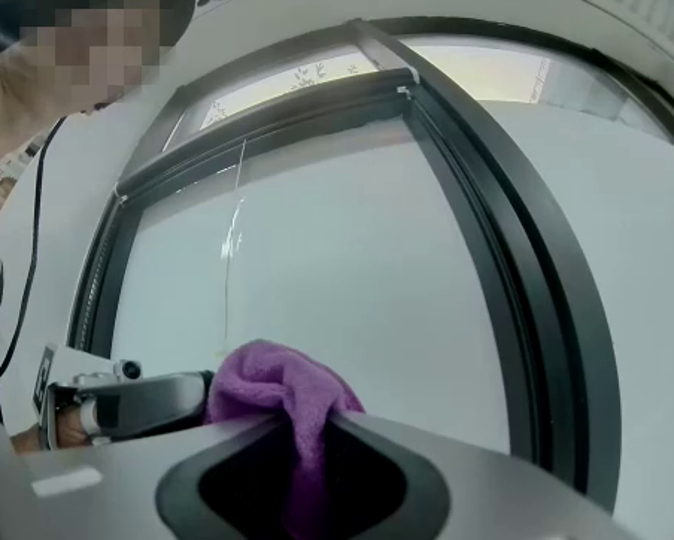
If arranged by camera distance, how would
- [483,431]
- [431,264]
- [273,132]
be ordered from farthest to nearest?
[273,132] > [431,264] > [483,431]

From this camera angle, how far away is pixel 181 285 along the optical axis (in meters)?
0.397

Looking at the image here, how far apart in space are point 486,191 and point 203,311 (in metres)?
0.505

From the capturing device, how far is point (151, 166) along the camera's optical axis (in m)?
0.473

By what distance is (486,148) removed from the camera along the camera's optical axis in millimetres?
316

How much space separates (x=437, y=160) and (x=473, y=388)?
0.389 meters

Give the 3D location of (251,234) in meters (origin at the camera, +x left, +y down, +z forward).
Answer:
(0.165, -0.071, 0.418)

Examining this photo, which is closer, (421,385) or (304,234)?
(421,385)

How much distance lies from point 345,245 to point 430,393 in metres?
0.257

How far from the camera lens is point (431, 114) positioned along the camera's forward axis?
0.402m

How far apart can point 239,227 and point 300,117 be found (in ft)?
0.971

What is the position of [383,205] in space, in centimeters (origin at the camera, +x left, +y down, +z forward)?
(-8.5, -11.7, 40.5)

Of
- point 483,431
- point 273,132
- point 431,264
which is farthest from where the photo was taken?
point 273,132

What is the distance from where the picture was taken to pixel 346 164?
0.462 m

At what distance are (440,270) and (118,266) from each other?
0.769m

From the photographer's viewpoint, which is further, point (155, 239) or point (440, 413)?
point (155, 239)

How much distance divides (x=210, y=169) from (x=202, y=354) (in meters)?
0.454

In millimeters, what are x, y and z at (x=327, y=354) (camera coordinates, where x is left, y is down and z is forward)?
(12, 120, 308)

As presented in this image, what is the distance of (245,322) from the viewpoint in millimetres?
345

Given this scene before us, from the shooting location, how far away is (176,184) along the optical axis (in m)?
0.507

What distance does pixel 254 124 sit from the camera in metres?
0.469

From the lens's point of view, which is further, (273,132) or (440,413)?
(273,132)

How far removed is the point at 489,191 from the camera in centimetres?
29.9
